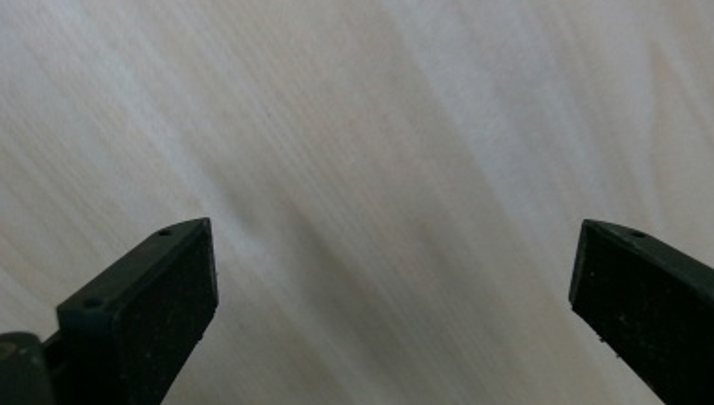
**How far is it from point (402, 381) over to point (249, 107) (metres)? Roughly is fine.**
about 0.11 meters

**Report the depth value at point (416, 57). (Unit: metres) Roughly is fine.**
about 0.12 meters

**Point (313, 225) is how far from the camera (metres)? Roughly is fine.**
about 0.13 meters

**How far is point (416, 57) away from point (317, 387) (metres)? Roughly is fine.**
about 0.12 meters

